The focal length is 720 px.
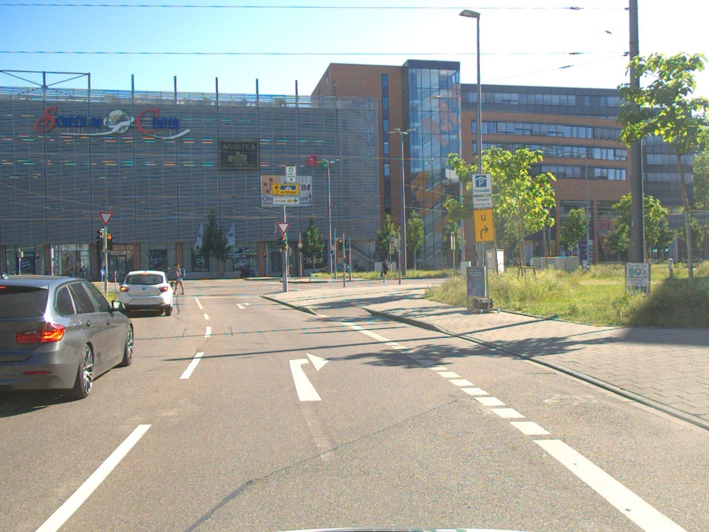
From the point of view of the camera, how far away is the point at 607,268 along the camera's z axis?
4398 cm

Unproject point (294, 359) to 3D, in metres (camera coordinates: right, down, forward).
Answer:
(-0.98, 1.47, 11.79)

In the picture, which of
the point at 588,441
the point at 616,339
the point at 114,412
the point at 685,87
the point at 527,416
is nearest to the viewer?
the point at 588,441

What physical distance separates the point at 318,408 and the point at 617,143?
492 inches

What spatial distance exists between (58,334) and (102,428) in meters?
1.30

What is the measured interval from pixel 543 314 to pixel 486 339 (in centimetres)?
468

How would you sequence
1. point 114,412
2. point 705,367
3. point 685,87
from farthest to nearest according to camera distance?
1. point 685,87
2. point 705,367
3. point 114,412

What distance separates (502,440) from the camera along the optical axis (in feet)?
20.4

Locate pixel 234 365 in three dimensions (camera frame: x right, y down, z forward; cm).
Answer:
(-189, 149, 1134)

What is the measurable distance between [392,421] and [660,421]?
8.59ft

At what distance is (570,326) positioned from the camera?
51.2 ft

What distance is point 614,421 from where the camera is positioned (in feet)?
22.7

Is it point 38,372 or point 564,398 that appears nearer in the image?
point 38,372

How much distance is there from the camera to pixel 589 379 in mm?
9464

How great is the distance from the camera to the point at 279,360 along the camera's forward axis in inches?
467

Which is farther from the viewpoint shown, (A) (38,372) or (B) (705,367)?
(B) (705,367)

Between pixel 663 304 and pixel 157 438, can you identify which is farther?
pixel 663 304

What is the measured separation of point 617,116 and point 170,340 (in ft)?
36.6

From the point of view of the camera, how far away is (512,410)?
24.4 ft

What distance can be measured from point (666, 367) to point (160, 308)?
666 inches

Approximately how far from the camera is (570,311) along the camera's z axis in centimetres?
1821

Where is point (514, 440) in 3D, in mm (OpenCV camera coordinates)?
(1383, 1439, 6172)

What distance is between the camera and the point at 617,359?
1067cm
